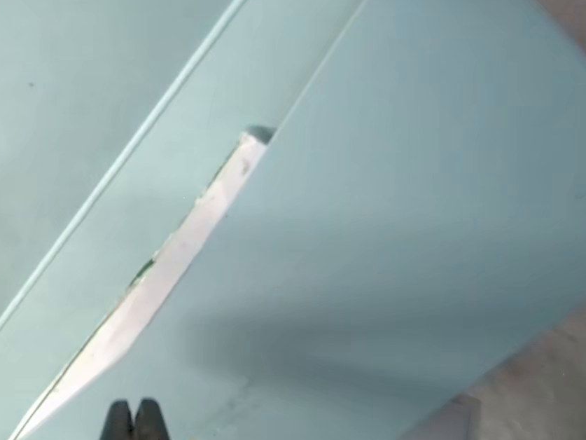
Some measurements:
Judging by depth only, is the white letter paper @ 169,272 nearer to the viewer than the spot at pixel 446,435? Reply YES or NO.
YES
Let me check the distance from the white letter paper @ 169,272 to the spot at pixel 427,56.
approximately 6.8 centimetres
depth from camera for the spot at pixel 427,56
approximately 10.1 centimetres
Estimate depth: the spot at pixel 74,101.
approximately 8.8 centimetres
For this image, determine the depth of the spot at pixel 183,201.
approximately 10.2 centimetres
How far off is the spot at pixel 472,24 from whoever took this picture?
approximately 10.1 centimetres
What's the depth to the spot at pixel 501,90?
approximately 10.7 centimetres
distance camera the spot at pixel 478,50
approximately 10.3 centimetres
